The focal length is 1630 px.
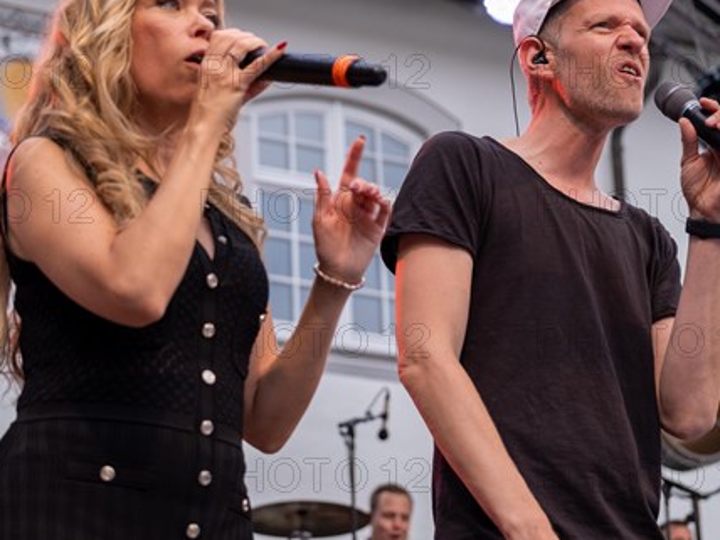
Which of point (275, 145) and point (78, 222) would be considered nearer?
point (78, 222)

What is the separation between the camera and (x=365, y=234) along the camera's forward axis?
2.98 meters

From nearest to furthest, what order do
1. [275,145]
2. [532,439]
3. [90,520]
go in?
1. [90,520]
2. [532,439]
3. [275,145]

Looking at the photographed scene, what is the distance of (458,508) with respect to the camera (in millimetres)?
2893

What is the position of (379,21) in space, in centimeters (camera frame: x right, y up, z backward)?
(15, 190, -1247)

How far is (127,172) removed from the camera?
8.55ft

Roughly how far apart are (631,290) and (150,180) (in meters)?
1.00

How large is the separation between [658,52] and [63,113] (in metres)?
9.41

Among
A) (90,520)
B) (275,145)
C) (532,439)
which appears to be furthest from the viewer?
(275,145)

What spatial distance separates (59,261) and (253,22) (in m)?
9.65

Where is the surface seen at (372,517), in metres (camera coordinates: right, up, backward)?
(0.08, -1.53, -10.10)

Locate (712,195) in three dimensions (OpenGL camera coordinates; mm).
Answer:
(707, 149, -3276)

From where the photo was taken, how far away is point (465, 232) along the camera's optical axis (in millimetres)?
3011

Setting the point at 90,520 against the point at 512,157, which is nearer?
the point at 90,520

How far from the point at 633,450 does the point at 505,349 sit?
0.96 feet

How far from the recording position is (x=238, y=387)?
261 cm

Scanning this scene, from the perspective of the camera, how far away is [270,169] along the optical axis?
11917 mm

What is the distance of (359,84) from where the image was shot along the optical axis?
264cm

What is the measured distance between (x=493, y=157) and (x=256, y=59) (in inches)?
27.2

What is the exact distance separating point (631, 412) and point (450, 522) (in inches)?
16.3

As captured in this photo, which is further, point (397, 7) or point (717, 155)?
point (397, 7)

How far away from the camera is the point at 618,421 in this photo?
2.94m

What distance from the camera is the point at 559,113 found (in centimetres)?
331
